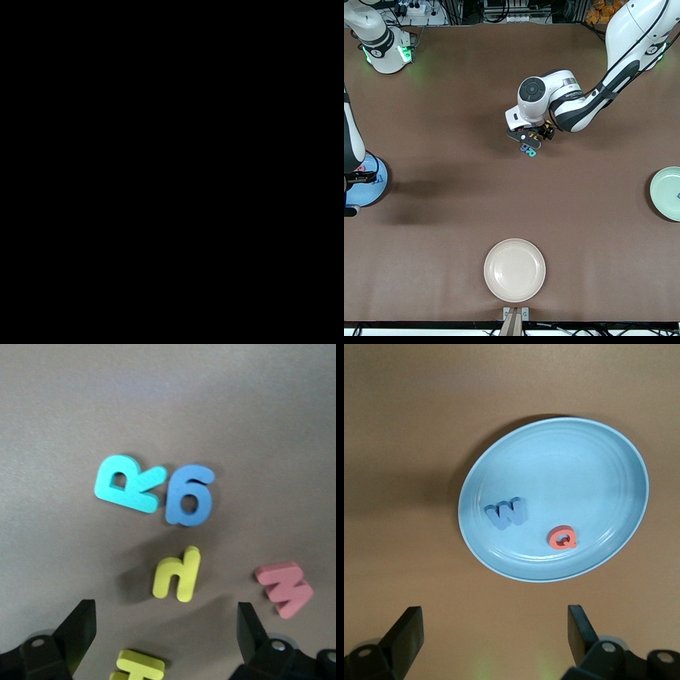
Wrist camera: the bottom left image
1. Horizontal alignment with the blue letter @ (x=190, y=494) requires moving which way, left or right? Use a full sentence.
Aligning the TCP with the blue letter @ (x=190, y=494) requires a shift to the right.
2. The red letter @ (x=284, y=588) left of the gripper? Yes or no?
No
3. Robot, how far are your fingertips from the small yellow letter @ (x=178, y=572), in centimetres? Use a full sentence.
Measured from the fingertips, the small yellow letter @ (x=178, y=572) is 3.2 centimetres away.
